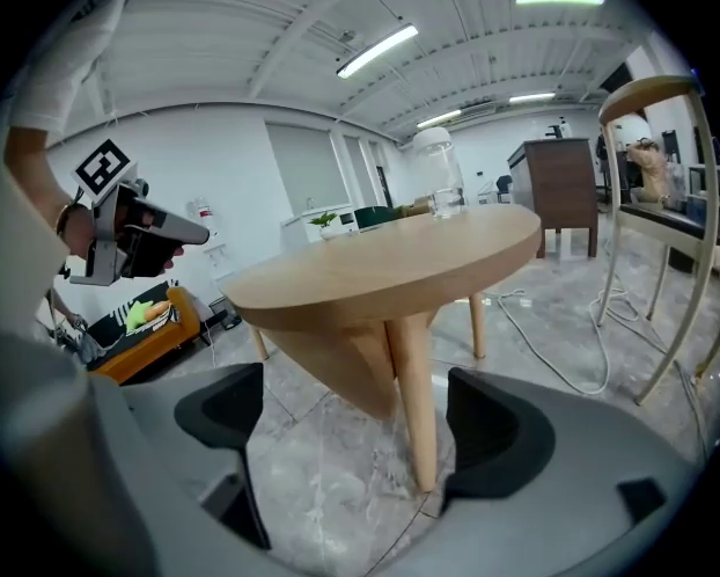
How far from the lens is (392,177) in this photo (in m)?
4.304

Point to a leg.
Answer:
(414,385)

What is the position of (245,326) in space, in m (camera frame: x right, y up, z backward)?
(-0.953, -0.323, -1.291)

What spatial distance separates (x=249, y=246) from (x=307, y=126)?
8.273ft

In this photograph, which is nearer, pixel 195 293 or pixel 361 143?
pixel 195 293

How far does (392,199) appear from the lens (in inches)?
179.82

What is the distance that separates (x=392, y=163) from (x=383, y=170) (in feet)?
1.287

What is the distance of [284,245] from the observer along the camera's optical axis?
7.202ft

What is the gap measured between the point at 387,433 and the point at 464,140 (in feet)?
20.383

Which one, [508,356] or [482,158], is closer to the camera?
[508,356]

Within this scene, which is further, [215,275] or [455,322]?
[215,275]

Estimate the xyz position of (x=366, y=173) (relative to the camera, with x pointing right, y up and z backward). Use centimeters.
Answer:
(16.9, 281.6, -378.0)

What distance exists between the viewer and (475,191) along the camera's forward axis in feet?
13.440

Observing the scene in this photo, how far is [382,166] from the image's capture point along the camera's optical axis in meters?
4.237

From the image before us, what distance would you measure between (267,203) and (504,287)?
8.350 feet

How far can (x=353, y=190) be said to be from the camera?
3263 mm

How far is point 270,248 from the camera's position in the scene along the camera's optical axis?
6.736ft

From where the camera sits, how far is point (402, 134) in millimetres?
4275
